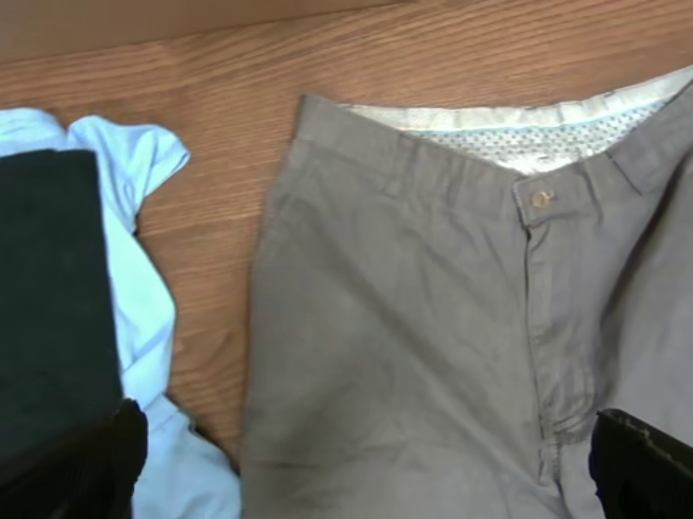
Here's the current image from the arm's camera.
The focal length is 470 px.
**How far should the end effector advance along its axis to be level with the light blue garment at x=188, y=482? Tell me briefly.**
17.5 cm or so.

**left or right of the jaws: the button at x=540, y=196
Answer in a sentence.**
For the button at x=540, y=196, it's right.

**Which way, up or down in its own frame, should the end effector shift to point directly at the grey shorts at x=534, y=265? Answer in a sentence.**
In the gripper's frame, the vertical direction toward the grey shorts at x=534, y=265 is down.

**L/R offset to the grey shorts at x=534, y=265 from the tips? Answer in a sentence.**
That's 13.6 cm to the right.

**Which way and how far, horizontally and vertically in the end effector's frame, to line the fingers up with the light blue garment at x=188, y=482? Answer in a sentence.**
You'd move 14.0 cm to the left and 23.8 cm down.

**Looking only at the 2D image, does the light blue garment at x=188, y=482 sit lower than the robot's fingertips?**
Yes.

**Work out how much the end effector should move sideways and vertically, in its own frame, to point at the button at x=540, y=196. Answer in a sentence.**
In the gripper frame, pointing the fingers straight at the button at x=540, y=196 calls for a shift of 14.3 cm to the right and 5.3 cm down.

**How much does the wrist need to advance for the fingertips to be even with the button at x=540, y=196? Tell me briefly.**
Something like 30.9 cm.

